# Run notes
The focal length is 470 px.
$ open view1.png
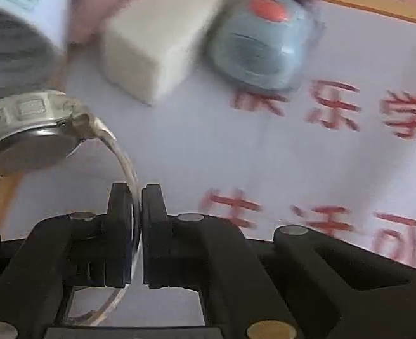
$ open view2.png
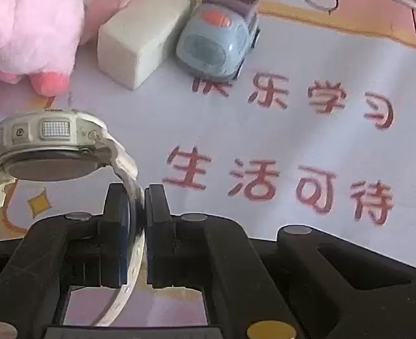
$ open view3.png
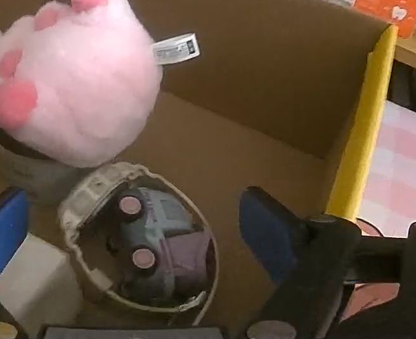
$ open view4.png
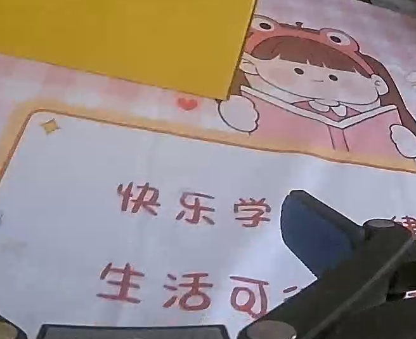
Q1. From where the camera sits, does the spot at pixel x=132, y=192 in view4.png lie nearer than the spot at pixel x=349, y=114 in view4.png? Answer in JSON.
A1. {"estimate": true}

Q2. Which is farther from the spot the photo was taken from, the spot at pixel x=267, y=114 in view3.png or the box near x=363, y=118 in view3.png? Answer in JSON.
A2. {"estimate": "spot at pixel x=267, y=114 in view3.png"}

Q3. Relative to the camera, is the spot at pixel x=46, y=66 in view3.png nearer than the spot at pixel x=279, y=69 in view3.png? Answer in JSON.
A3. {"estimate": true}

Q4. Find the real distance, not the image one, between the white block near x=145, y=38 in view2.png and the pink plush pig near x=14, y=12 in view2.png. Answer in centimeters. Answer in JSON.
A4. {"estimate_cm": 7}

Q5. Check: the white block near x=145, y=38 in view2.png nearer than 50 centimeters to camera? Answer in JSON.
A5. {"estimate": true}

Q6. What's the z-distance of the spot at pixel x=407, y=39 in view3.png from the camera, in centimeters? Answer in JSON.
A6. {"estimate_cm": 36}

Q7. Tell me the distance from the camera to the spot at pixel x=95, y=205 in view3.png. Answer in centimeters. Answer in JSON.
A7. {"estimate_cm": 23}

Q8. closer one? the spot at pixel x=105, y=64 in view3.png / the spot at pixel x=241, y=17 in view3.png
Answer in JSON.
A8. {"estimate": "spot at pixel x=105, y=64 in view3.png"}

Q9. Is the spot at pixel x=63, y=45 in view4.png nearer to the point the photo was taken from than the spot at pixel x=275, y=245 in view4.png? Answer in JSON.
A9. {"estimate": false}

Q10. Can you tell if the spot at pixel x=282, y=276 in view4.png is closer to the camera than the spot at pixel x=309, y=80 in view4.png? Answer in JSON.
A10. {"estimate": true}

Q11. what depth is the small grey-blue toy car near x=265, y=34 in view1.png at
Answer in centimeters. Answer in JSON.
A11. {"estimate_cm": 18}

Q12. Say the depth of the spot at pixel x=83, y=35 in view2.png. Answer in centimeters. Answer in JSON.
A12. {"estimate_cm": 26}

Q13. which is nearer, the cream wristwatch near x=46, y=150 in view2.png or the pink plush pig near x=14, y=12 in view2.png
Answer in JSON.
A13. {"estimate": "cream wristwatch"}

